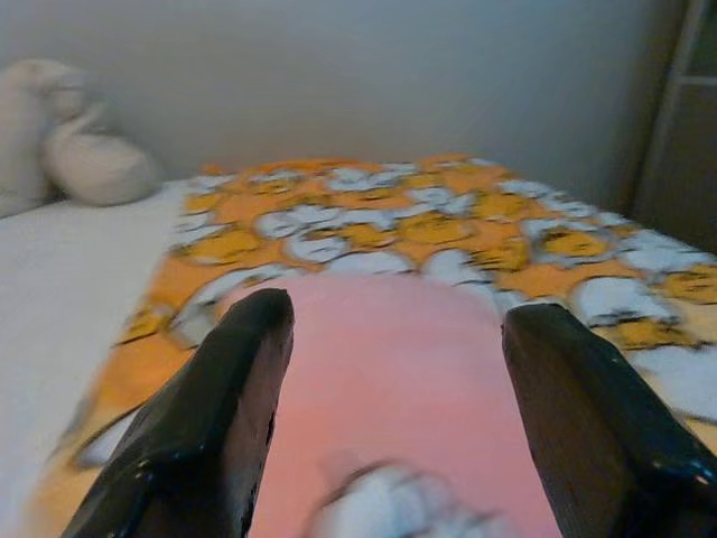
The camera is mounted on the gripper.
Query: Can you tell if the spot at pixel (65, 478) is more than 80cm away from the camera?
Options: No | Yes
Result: No
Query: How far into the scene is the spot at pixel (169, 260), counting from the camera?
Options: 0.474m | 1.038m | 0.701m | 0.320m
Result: 0.701m
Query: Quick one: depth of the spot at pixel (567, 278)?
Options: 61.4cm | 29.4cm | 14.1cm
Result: 61.4cm
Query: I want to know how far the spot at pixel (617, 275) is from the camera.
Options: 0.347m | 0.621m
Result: 0.621m
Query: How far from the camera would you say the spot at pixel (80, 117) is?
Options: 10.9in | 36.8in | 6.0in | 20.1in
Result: 36.8in
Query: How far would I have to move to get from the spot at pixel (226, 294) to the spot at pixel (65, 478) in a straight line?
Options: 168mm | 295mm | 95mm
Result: 295mm
